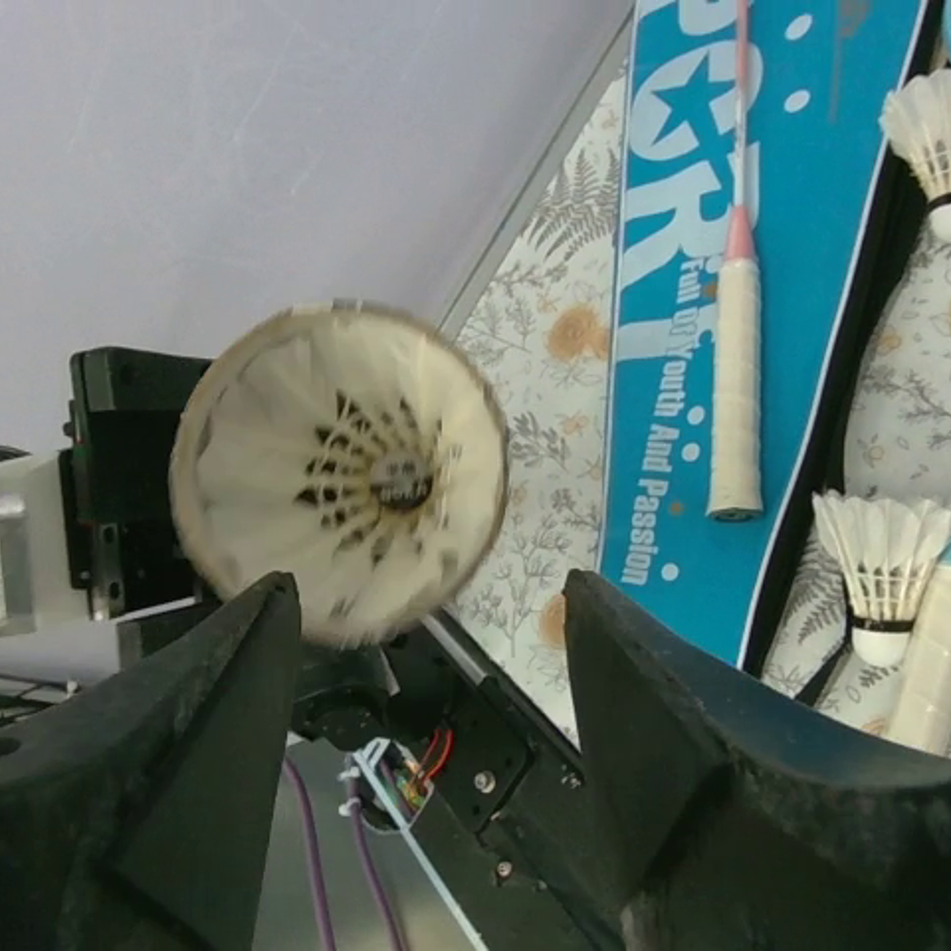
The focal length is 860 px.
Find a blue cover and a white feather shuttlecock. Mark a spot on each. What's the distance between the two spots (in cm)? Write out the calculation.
Blue cover: pixel (686, 563), depth ≈ 50.7 cm
White feather shuttlecock: pixel (341, 436), depth ≈ 17.6 cm
Gap across the image ≈ 17.7 cm
Depth gap = 50.7 - 17.6 = 33.1 cm
Total distance = sqrt(gap across the image^2 + depth gap^2) = sqrt(17.7^2 + 33.1^2) = 37.5 cm
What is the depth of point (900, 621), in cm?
40.6
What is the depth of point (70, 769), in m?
0.066
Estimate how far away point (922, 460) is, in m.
0.445
